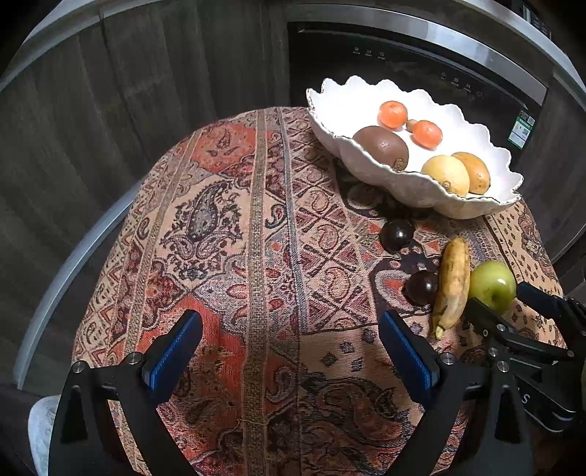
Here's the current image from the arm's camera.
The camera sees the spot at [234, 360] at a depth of 5 in.
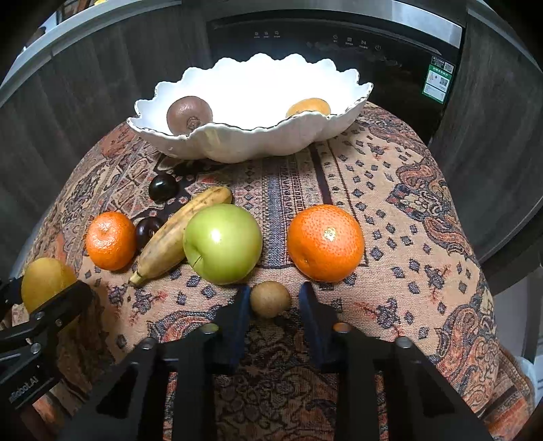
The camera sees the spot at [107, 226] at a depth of 5 in.
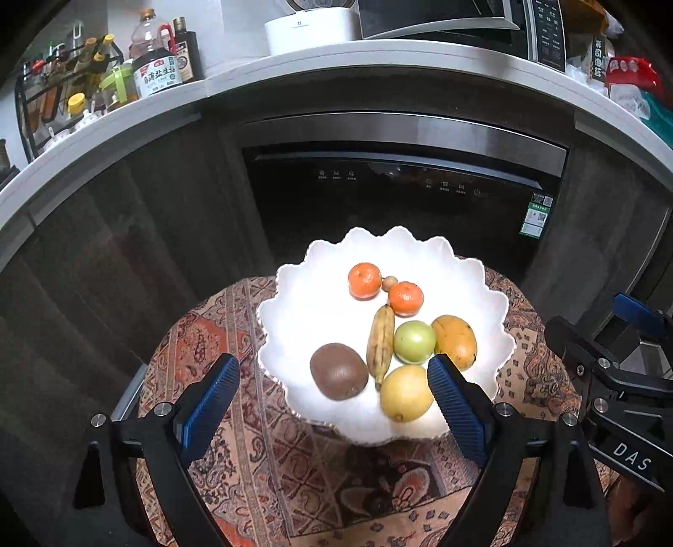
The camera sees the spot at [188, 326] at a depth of 14 in.
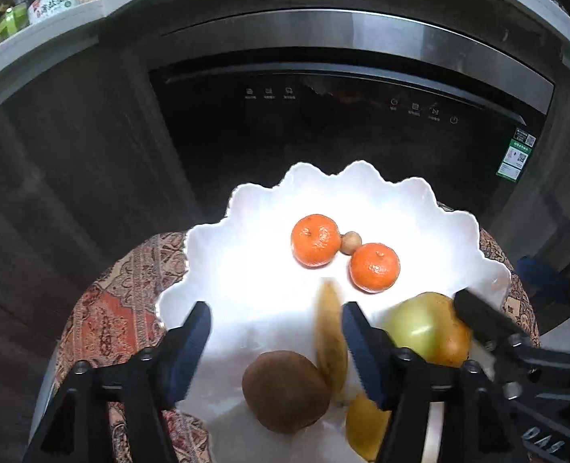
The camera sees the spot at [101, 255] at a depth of 13 in.
